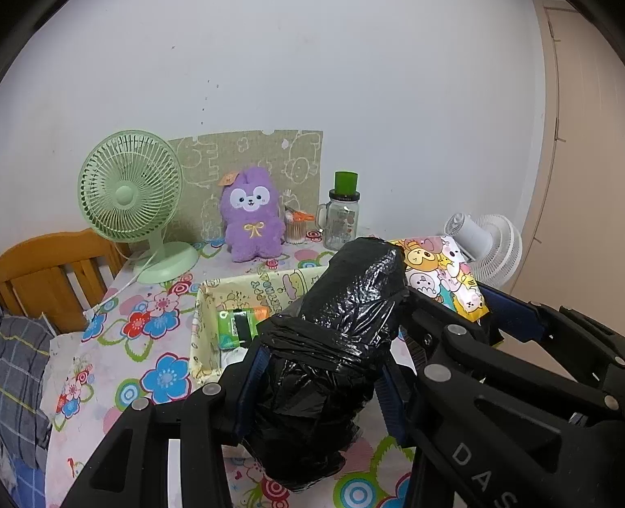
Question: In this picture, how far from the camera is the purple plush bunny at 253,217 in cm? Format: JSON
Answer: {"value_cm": 53.1}

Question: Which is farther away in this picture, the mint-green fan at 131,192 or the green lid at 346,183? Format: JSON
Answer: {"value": "green lid"}

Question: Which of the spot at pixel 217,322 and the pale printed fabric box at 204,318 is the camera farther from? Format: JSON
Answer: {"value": "spot at pixel 217,322"}

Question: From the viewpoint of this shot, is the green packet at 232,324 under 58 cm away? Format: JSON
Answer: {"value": true}

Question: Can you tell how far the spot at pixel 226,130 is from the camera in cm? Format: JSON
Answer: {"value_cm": 53.0}

